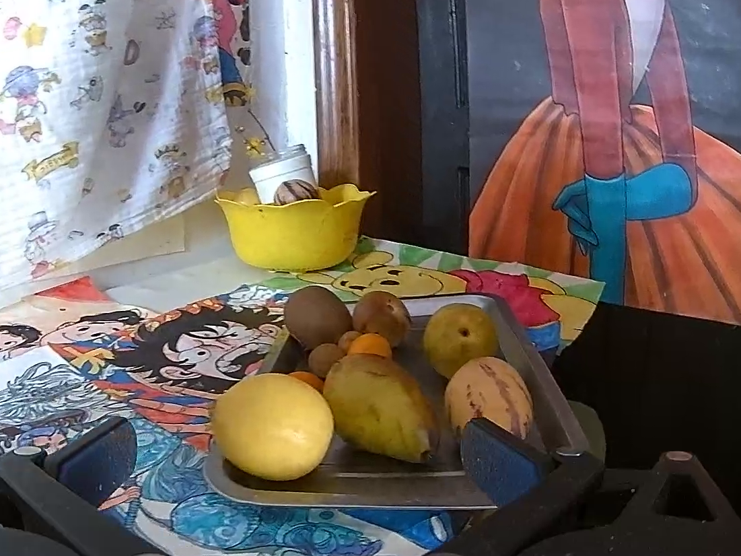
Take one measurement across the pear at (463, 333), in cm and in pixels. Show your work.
Actual size ≈ 5.0 cm
Edges: (425, 354), (491, 319)
Size in pixels = √((491 − 425)² + (354 − 319)²) = 75 px
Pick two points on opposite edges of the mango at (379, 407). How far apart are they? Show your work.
Actual size ≈ 5.2 cm
Edges: (370, 452), (390, 358)
Size in pixels = √((390 − 370)² + (452 − 358)²) = 96 px
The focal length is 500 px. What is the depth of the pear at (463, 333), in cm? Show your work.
Distance = focal length × actual size / size in pixels = 500 × 5.0 / 75 = 33.3 cm
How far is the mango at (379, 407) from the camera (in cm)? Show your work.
Distance = focal length × actual size / size in pixels = 500 × 5.2 / 96 = 27.1 cm
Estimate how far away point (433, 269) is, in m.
0.644
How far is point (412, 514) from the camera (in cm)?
21.3
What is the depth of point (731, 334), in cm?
62.1
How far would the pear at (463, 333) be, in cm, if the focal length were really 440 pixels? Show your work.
Distance = focal length × actual size / size in pixels = 440 × 5.0 / 75 = 29.3 cm
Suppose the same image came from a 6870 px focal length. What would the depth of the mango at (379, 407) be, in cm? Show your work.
Distance = focal length × actual size / size in pixels = 6870 × 5.2 / 96 = 372.1 cm
